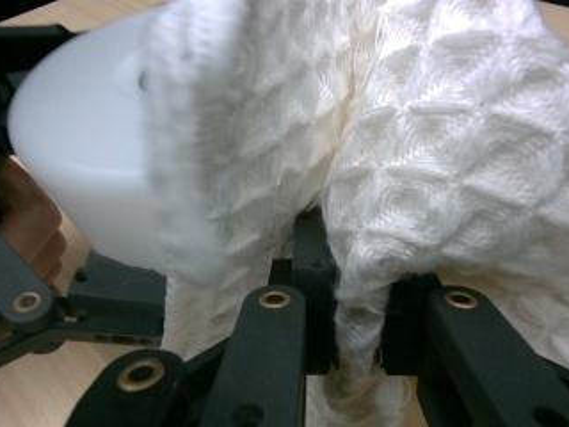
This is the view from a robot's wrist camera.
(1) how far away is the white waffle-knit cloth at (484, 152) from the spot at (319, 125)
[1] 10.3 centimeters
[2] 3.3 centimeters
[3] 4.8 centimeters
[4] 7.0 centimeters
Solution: 2
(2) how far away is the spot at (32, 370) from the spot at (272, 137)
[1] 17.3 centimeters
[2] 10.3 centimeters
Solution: 1
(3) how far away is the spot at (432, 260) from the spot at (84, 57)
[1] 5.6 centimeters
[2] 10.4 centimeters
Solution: 2
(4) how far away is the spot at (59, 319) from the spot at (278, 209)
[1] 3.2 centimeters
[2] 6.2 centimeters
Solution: 2
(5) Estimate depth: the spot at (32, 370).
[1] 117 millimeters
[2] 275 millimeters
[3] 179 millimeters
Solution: 3
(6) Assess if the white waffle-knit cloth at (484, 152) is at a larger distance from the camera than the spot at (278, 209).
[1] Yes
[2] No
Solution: 2
